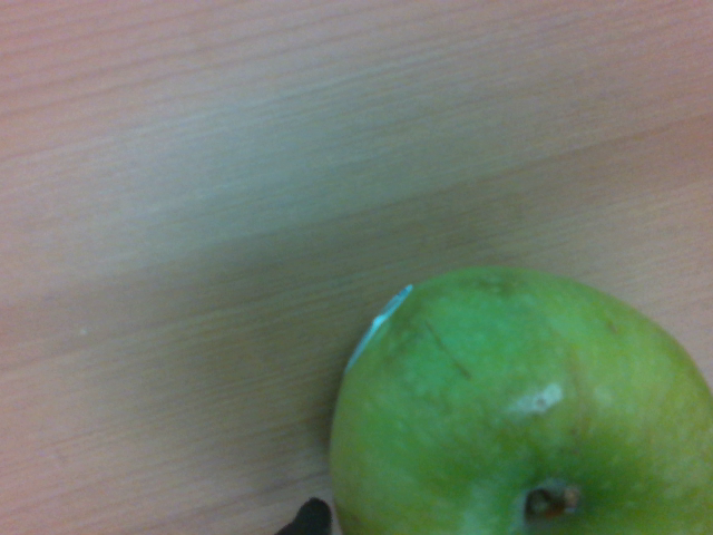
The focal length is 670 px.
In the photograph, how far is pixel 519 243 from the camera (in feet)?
0.441

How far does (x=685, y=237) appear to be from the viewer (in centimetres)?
13.6

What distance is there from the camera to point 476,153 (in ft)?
0.430

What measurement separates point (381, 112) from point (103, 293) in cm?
6.3

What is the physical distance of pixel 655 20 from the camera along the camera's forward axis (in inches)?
5.18

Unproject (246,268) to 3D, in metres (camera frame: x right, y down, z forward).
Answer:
(-0.021, 0.001, 0.129)

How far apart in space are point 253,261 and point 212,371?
2.3 centimetres

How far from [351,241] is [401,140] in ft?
0.071

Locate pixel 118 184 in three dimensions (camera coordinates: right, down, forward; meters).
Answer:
(-0.044, -0.014, 0.126)

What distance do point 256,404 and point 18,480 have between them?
0.049 metres

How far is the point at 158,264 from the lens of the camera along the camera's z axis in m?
0.128

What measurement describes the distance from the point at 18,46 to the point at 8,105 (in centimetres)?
1.1

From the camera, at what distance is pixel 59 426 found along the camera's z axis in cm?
13.0

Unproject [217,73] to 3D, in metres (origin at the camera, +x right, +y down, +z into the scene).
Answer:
(-0.026, -0.035, 0.126)

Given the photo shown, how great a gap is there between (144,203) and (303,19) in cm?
4.5

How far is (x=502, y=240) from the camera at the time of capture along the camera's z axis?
0.134m

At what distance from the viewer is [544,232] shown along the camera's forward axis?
0.440 ft

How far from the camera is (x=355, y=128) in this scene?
12.9 centimetres
